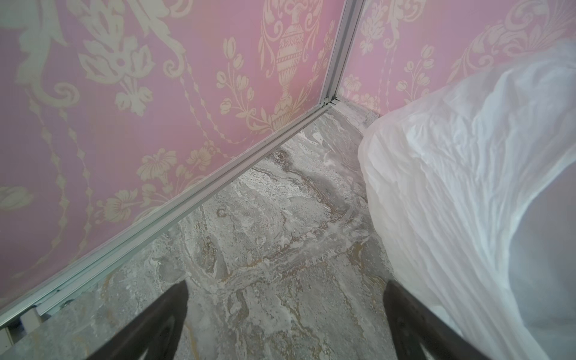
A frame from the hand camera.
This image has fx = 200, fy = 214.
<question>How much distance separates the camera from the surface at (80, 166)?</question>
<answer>199 mm.</answer>
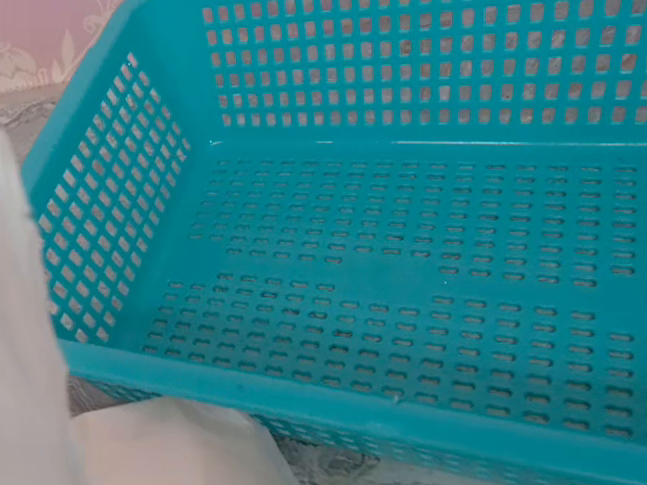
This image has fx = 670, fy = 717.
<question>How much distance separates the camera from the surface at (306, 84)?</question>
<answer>456 mm.</answer>
